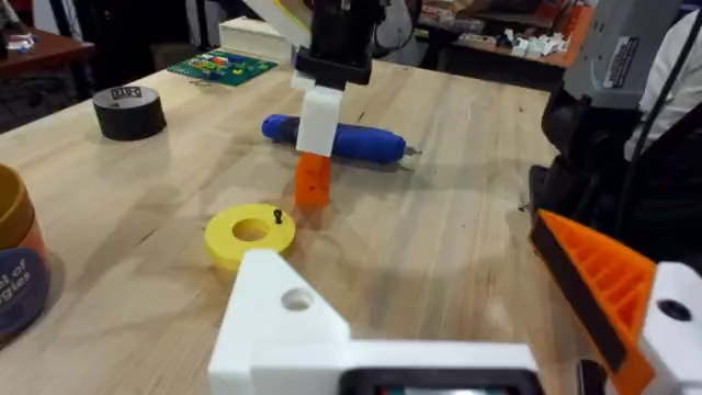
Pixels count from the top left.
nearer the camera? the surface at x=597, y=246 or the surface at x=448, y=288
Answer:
the surface at x=597, y=246
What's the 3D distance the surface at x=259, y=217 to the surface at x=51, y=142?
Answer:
~348 mm
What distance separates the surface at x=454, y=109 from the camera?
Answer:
~759 mm
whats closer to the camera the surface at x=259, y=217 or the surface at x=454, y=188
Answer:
the surface at x=259, y=217
